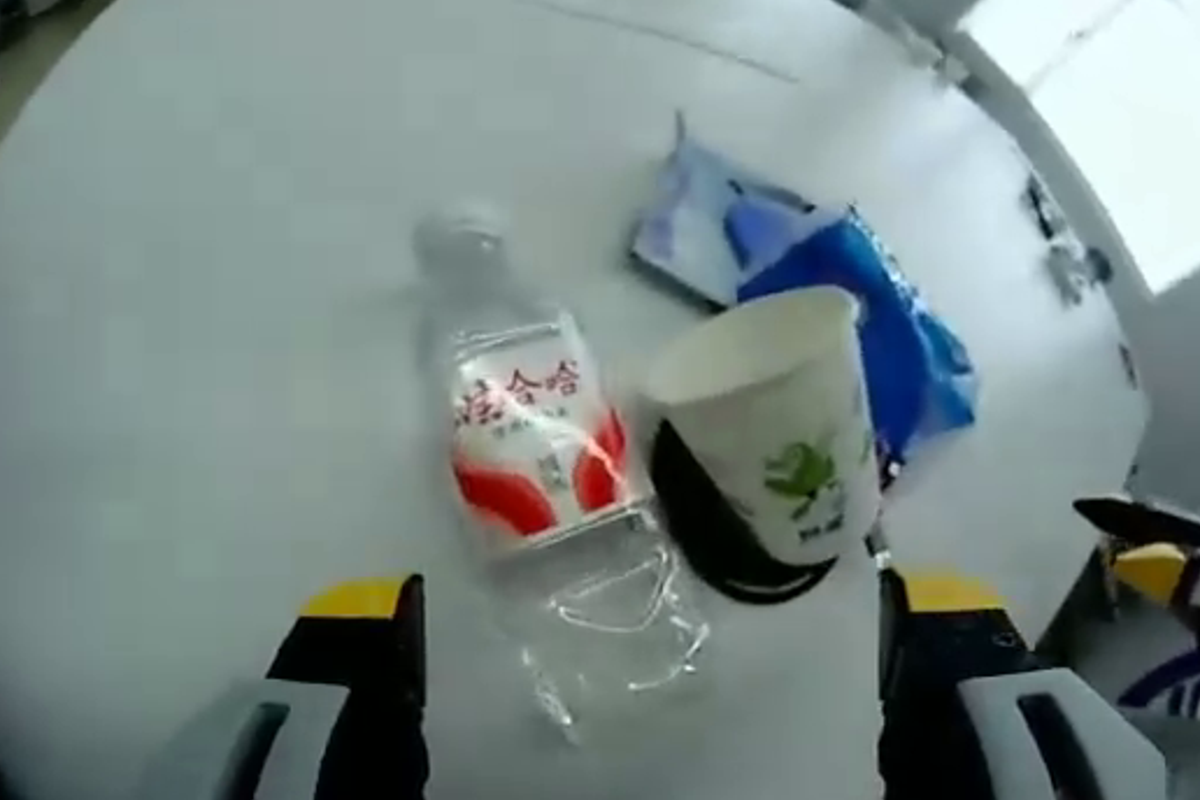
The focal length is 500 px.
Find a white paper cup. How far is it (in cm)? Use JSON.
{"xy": [761, 389], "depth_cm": 12.9}
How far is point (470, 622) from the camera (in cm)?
13.9
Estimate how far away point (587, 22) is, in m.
0.324
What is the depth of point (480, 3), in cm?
28.6
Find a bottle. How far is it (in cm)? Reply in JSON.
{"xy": [584, 575], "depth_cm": 16.2}
